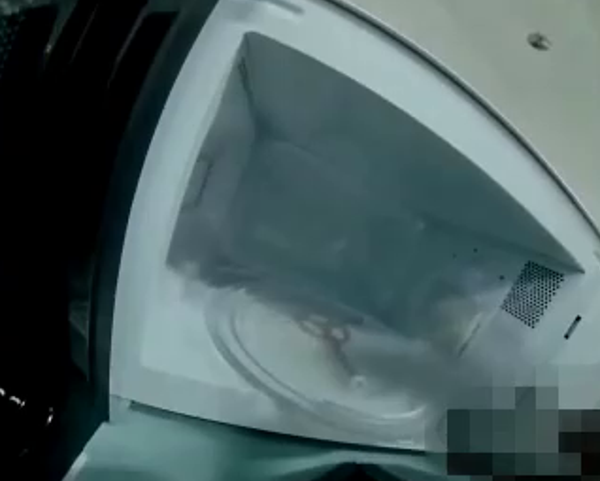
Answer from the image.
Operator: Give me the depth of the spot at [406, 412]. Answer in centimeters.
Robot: 18.0 centimeters
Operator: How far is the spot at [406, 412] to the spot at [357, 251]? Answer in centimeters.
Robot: 26.4 centimeters
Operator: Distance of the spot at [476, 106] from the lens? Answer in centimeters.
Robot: 13.2 centimeters
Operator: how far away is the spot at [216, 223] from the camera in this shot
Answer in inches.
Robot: 14.3 inches
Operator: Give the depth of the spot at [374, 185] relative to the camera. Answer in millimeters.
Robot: 389 millimeters
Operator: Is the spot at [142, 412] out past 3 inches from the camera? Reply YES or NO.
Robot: YES
